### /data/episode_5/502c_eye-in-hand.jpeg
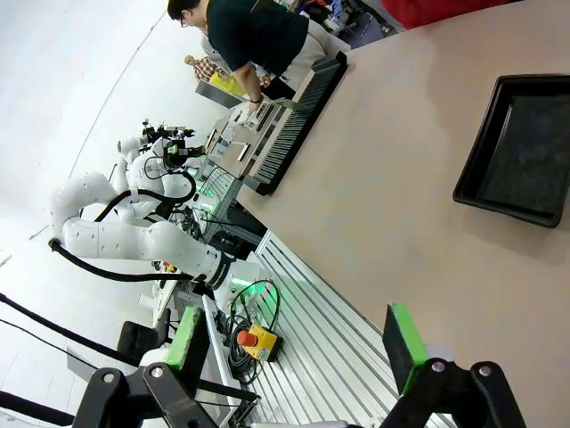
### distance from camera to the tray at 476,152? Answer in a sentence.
Seen from the camera, the tray at 476,152 lies at a depth of 0.32 m.

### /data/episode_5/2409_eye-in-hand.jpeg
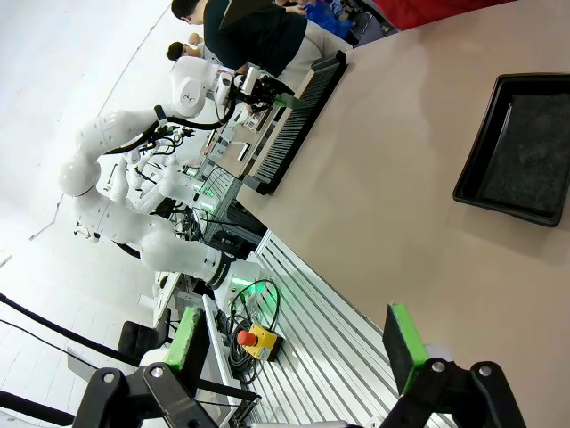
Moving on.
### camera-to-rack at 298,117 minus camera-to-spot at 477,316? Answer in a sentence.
The additional distance from the camera to the rack at 298,117, beyond the spot at 477,316, is 0.67 m.

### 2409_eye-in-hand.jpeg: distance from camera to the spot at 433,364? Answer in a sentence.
Relative to the camera, the spot at 433,364 sits at a depth of 0.09 m.

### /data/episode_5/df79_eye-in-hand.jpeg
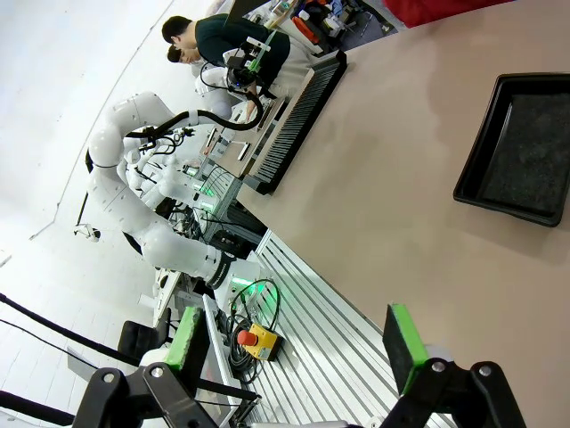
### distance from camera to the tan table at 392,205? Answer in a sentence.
The depth of the tan table at 392,205 is 0.46 m.

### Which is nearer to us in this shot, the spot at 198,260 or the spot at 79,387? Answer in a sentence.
From the camera's viewpoint, the closer of the spot at 198,260 and the spot at 79,387 is the spot at 198,260.

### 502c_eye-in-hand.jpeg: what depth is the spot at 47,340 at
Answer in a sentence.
The estimated depth of the spot at 47,340 from the camera is 2.42 m.

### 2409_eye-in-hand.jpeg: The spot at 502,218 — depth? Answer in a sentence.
Seen from the camera, the spot at 502,218 lies at a depth of 0.29 m.

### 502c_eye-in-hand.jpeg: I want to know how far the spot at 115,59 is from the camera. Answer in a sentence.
The scene depth at the spot at 115,59 is 4.07 m.

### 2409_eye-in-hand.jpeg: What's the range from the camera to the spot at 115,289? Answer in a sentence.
Seen from the camera, the spot at 115,289 lies at a depth of 4.18 m.

